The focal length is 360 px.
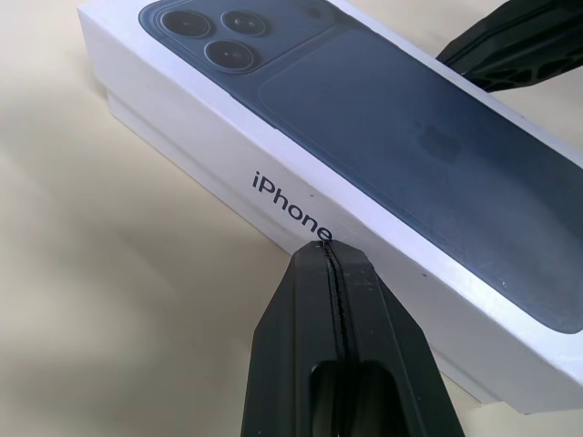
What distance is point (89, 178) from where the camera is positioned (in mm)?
118

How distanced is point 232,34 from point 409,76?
61mm

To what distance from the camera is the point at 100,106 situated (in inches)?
5.34

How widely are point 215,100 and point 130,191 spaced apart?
48 mm

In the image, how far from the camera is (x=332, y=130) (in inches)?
3.86

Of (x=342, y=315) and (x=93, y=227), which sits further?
(x=93, y=227)

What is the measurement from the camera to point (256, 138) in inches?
3.54

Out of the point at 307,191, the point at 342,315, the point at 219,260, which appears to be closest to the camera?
the point at 342,315

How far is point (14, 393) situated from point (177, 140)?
3.10 inches

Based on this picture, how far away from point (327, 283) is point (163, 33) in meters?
0.09

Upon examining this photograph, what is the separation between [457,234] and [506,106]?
0.07 m

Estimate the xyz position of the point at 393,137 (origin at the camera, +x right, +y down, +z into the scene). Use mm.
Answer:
(29, -24, 103)

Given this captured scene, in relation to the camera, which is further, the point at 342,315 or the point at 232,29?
the point at 232,29

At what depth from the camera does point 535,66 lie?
13.4cm

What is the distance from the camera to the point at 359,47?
123 millimetres

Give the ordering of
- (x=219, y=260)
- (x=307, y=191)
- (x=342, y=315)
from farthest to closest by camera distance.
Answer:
(x=219, y=260) > (x=307, y=191) > (x=342, y=315)

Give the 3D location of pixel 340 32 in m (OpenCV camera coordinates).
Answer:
(0.017, -0.066, 0.125)

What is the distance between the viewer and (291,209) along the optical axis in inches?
3.85

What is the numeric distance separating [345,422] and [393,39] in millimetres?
130

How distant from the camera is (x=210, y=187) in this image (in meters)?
0.12

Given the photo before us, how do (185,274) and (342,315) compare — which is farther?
(185,274)

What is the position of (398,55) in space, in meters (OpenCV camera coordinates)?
(0.038, -0.060, 0.129)

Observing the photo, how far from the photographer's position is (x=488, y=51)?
13.7cm
